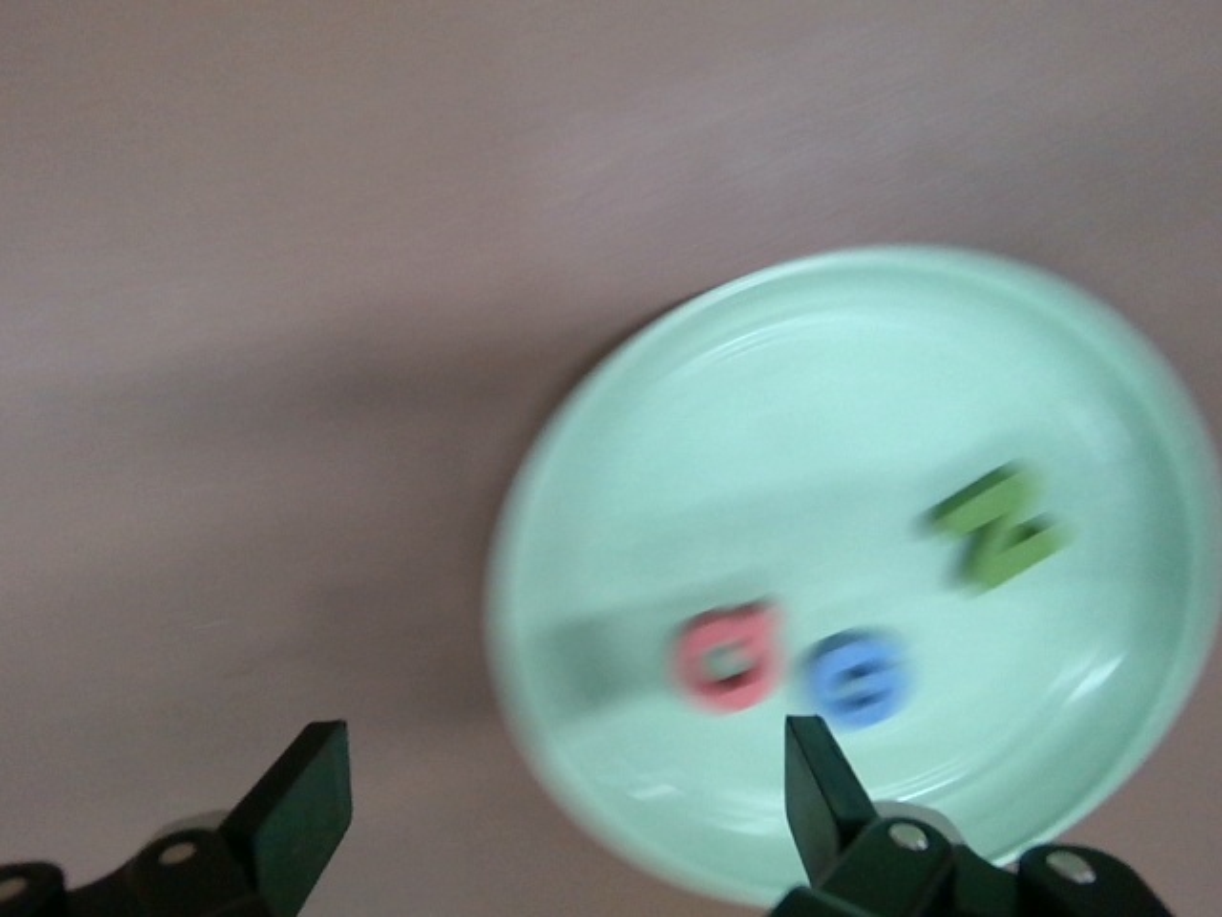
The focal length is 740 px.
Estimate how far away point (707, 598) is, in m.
0.227
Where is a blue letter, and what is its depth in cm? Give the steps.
Position in the image: (856, 681)
Endpoints: (809, 687), (906, 670)
Size in pixels = sqrt((906 - 809)^2 + (687 - 670)^2) = 98 px
Real size ≈ 3.2 cm
Depth = focal length * real size / size in pixels = 740 * 3.2 / 98 = 24.2 cm
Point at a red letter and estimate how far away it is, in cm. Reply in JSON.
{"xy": [724, 658], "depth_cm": 22.9}
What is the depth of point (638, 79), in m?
0.194
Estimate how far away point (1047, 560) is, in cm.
22.3
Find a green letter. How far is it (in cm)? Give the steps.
Position in the image: (997, 526)
Endpoints: (970, 483), (1022, 572)
Size in pixels = sqrt((1022 - 970)^2 + (572 - 483)^2) = 103 px
Real size ≈ 3.1 cm
Depth = focal length * real size / size in pixels = 740 * 3.1 / 103 = 22.3 cm
